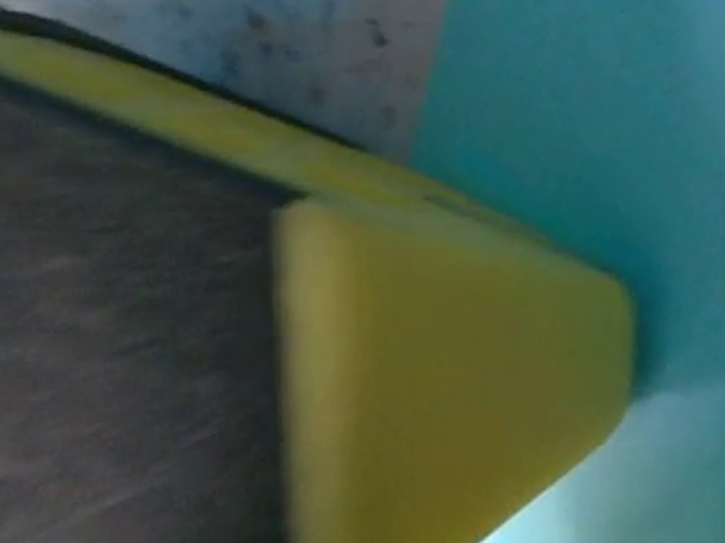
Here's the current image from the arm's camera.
Of point 169,314 and point 603,69, the more distant from the viewpoint is point 603,69.
Along the camera's viewing axis, point 142,437 is 6.2 cm out.
As for point 378,105 and point 455,510, the farther away is point 378,105.
Of point 298,307 and point 423,194, nearest the camera position is point 298,307.
